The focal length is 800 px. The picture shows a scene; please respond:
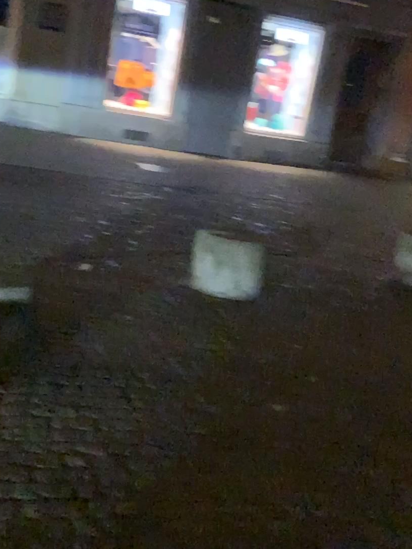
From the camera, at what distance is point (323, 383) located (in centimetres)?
399

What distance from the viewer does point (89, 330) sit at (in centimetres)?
415

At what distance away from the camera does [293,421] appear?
3.46 m

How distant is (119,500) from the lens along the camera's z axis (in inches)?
101

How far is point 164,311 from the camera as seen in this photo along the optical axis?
15.4ft

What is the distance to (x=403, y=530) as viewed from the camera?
2.68m

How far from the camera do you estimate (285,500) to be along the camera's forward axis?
275 centimetres

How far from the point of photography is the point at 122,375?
11.9 feet

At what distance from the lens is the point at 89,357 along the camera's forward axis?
3.79m
